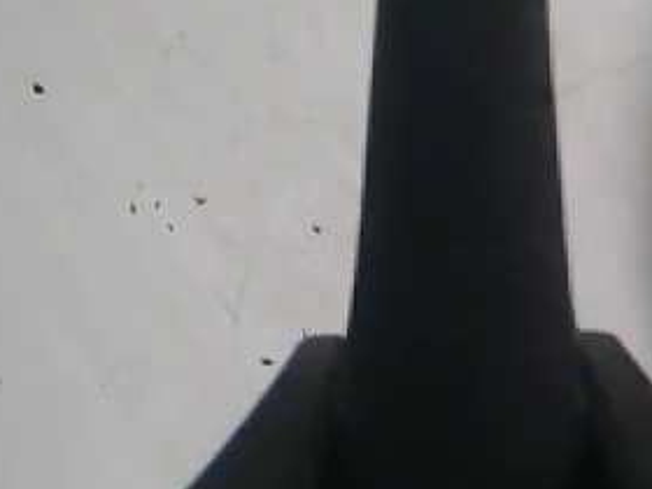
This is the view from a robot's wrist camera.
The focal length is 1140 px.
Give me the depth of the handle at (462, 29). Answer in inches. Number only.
3.9

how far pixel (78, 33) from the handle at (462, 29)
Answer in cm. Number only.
21.1

